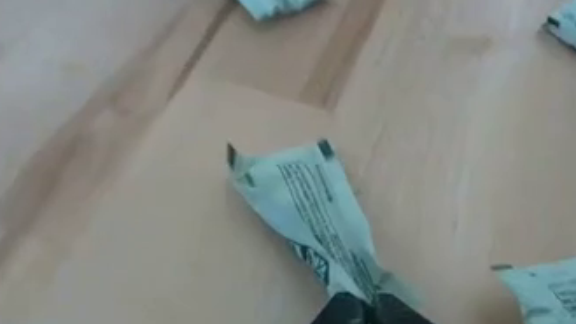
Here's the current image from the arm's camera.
- greater camera distance (pixel (568,112), pixel (533,214)): Pixel (568,112).
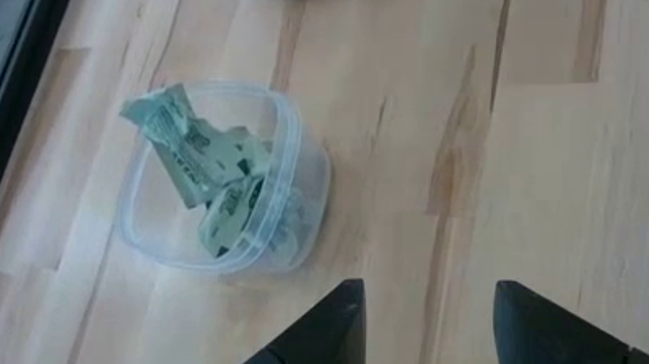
- greater camera distance (pixel (252,317), pixel (213,41)): Pixel (213,41).
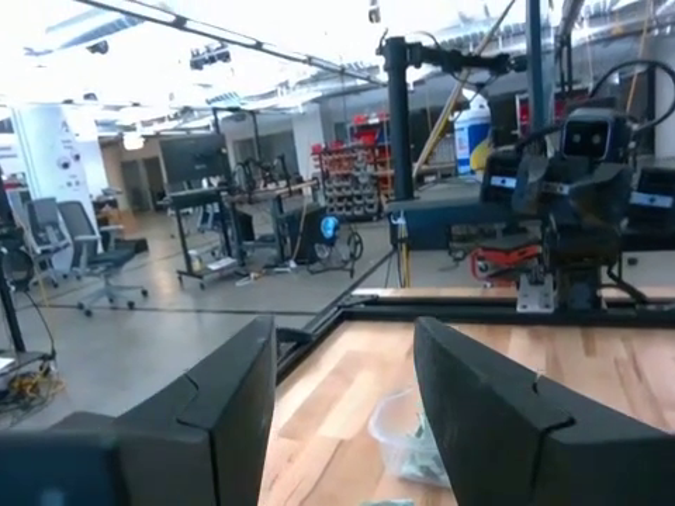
- greater camera distance (pixel (166,329), pixel (609,20)): Pixel (609,20).
